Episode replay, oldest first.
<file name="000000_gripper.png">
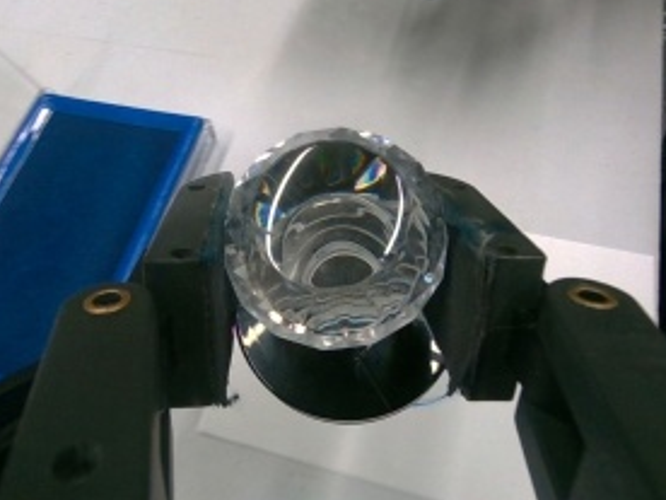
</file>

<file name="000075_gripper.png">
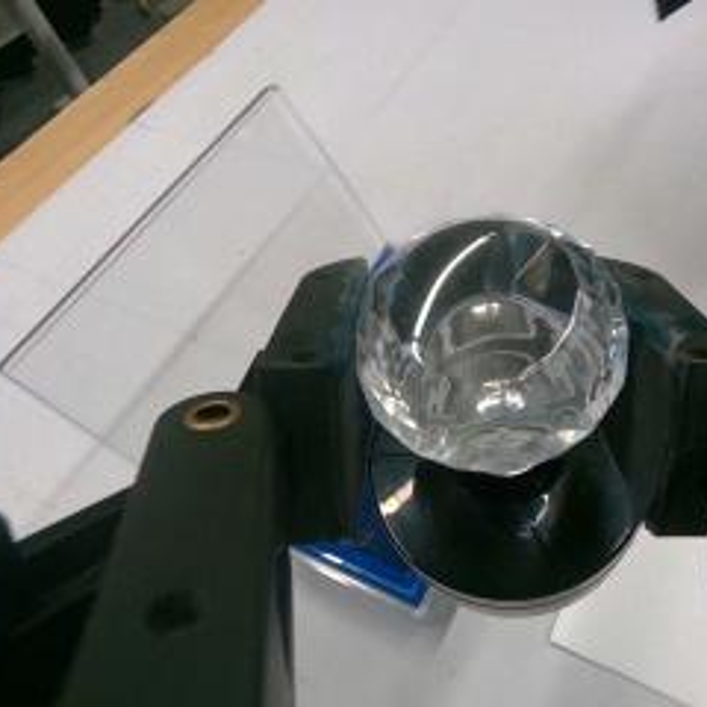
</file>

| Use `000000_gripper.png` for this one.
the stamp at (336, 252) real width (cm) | 3.8 |
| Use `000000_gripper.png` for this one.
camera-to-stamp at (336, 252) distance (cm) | 10.2 |
